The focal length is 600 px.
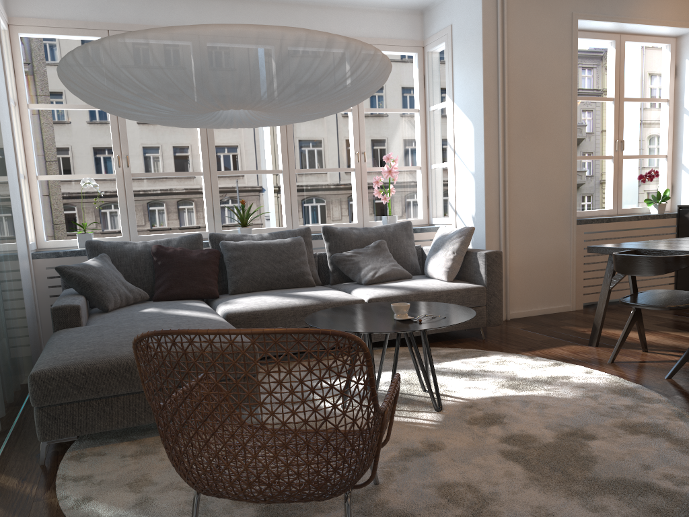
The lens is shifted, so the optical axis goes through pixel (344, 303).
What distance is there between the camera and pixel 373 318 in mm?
2894

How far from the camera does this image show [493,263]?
14.3ft

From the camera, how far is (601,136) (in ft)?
180

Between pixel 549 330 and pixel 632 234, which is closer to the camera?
pixel 549 330

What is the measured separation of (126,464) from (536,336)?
307 cm

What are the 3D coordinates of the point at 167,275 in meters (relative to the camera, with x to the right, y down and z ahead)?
(-1.24, -0.19, 4.19)

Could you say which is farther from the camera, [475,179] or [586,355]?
[475,179]

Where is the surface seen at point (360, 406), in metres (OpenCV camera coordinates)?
(0.04, 0.27, 1.56)

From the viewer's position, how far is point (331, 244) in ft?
15.8

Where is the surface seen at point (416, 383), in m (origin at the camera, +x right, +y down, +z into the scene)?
(0.41, 0.45, 3.37)

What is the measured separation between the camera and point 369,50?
2.36 metres

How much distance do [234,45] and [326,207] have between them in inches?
2091

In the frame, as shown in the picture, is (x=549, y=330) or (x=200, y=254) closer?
(x=200, y=254)

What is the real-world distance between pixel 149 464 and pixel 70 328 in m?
1.19

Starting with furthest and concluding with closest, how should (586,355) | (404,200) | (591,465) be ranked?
(404,200) > (586,355) > (591,465)

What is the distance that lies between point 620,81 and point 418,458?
476 centimetres

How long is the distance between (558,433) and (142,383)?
68.6 inches

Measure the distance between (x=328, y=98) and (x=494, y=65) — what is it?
2783mm

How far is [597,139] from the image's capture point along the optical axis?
55.0 m

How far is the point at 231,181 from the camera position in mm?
57012

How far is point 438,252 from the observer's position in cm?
460

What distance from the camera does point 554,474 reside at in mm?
2166

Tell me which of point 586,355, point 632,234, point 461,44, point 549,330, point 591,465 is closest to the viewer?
point 591,465
